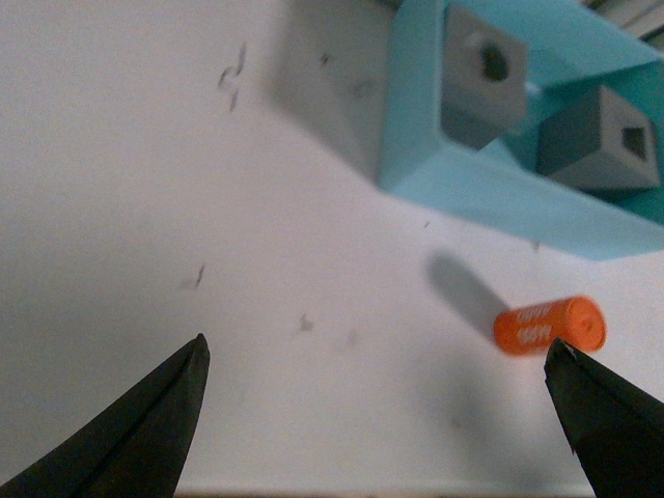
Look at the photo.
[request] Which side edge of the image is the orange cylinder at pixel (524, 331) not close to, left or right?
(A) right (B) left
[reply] B
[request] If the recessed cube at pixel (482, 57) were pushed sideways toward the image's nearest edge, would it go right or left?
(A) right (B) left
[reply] A
